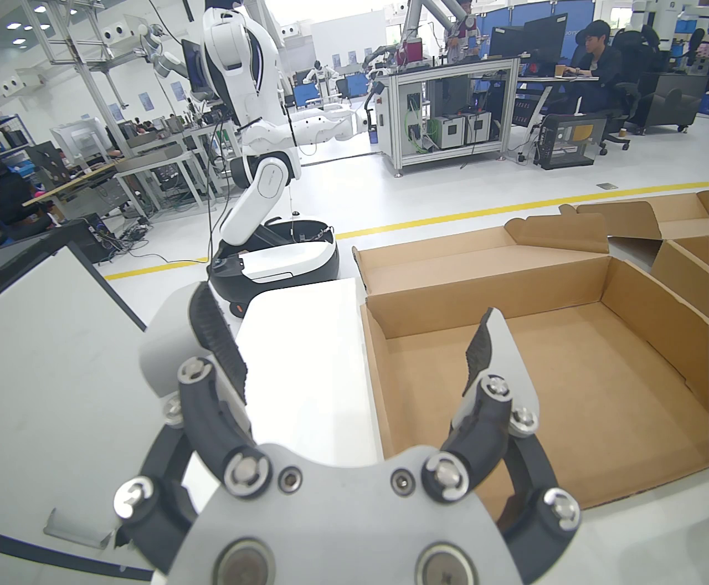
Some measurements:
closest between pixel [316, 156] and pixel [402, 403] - Pixel [402, 403].
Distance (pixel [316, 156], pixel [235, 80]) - 3.36 m.
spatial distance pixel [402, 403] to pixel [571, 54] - 3.69 m.
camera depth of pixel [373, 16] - 3.84 m.
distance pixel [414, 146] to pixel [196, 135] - 2.51 m.
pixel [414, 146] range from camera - 2.80 m.
